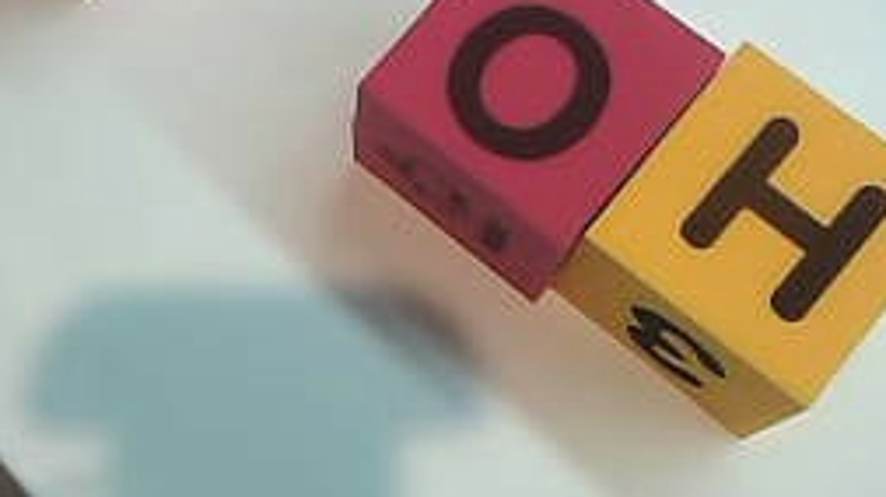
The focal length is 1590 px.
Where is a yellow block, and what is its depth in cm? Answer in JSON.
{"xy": [775, 225], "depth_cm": 29.1}
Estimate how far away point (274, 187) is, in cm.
35.0
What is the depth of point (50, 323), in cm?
34.2
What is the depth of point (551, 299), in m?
0.340
